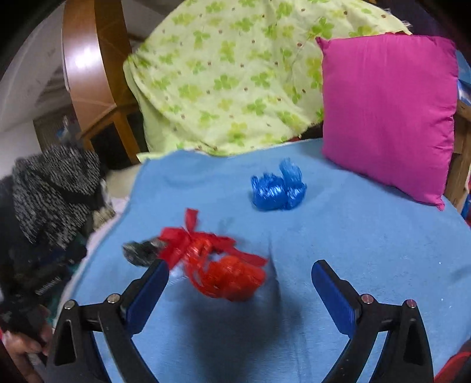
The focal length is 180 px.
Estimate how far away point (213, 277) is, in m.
0.212
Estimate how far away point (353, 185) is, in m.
0.340
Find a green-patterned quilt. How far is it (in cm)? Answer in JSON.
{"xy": [226, 77], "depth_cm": 77.2}
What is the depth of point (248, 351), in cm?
16.2
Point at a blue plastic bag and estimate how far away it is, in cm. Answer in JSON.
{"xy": [273, 192], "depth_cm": 32.2}
